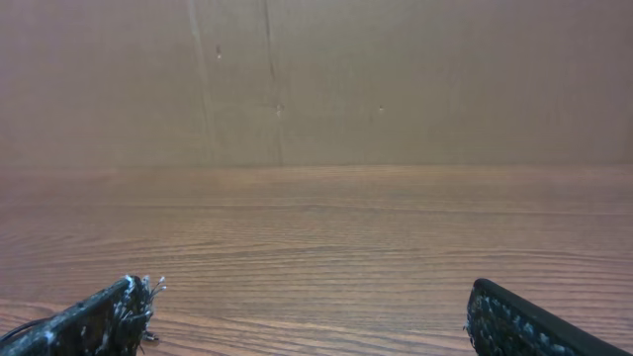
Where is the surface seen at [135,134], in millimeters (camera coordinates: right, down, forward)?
(-383, -89, 684)

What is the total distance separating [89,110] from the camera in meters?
0.675

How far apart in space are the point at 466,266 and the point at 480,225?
0.294ft

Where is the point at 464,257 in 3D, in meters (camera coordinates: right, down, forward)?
(0.176, 0.095, 0.372)

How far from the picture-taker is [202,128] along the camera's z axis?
655 mm

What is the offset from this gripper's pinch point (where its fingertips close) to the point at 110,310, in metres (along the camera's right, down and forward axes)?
(-0.048, -0.004, -0.020)

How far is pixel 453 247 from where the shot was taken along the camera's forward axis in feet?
1.281

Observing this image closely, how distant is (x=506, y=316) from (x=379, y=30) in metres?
0.534

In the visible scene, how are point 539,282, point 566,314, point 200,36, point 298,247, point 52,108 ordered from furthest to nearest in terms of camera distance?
point 52,108, point 200,36, point 298,247, point 539,282, point 566,314

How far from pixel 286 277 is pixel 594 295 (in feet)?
1.022

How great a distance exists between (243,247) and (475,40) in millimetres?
482

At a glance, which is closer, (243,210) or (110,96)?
(243,210)

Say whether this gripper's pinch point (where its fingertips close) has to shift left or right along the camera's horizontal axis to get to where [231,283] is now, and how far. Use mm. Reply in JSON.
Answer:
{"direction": "left", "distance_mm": 93}

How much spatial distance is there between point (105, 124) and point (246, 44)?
0.367m

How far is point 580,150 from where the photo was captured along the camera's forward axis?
0.564 metres

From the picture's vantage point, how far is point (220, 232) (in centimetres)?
45.6

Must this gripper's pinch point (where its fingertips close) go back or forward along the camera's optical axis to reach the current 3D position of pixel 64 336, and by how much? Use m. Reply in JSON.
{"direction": "back", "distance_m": 0.033}

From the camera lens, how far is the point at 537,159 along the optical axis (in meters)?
0.581

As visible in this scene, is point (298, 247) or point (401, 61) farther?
point (401, 61)

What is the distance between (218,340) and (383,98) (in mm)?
458

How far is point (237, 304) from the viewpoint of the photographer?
0.336 metres

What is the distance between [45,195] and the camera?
24.28 inches

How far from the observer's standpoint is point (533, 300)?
31.1 cm

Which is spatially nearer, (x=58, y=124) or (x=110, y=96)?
(x=110, y=96)

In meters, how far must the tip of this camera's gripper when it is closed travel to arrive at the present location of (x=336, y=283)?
0.271

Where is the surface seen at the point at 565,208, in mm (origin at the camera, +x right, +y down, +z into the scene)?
(356, 45, 449)

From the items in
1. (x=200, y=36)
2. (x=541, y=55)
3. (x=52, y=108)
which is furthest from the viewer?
(x=52, y=108)
